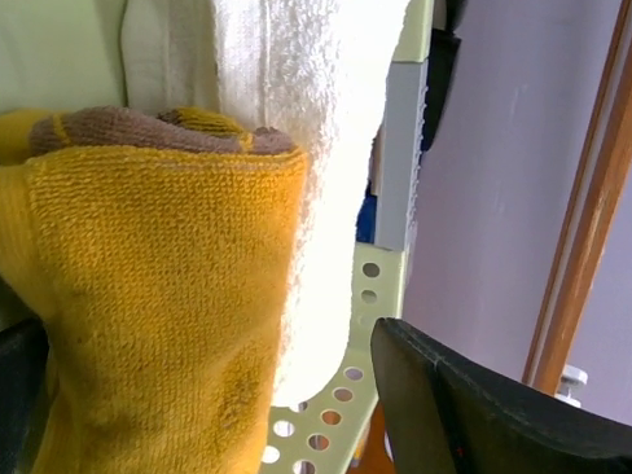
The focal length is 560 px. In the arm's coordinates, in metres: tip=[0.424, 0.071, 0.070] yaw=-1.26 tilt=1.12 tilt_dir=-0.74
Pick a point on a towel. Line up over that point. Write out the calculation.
Towel: at (135, 223)
Going straight down, the gripper lands at: (206, 329)
Gap right in the picture: about -0.021 m
Gap up in the picture: about 0.035 m
Picture right, in the arm's axes = (cos(yaw), sin(yaw)) = (cos(-1.26), sin(-1.26)) = (0.306, -0.952)
Picture up, in the arm's axes = (-sin(yaw), cos(yaw)) = (0.952, 0.306)
Move = gap right * picture right + gap up * picture up = -0.021 * (0.306, -0.952) + 0.035 * (0.952, 0.306) = (0.027, 0.031) m
New position = tip + move = (0.424, 0.071) + (0.027, 0.031) = (0.451, 0.102) m
Distance to move = sqrt(0.027^2 + 0.031^2) = 0.041 m
Lined up before the move (within 0.02 m)? 0.041 >= 0.02, so no
